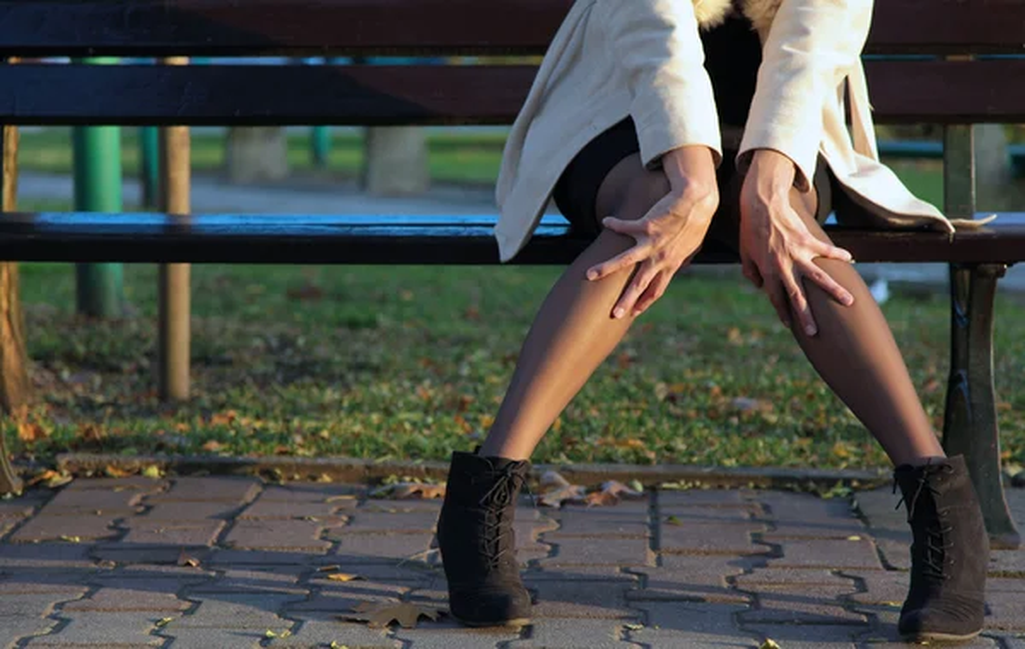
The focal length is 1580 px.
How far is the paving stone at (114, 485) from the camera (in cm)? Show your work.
Edges: (66, 485), (168, 485)
Real size: about 24.2 cm
Size in the image = 168 - 66 = 102 px
Depth = focal length * real size / size in the image = 1580 * 24.2 / 102 = 374.9 cm
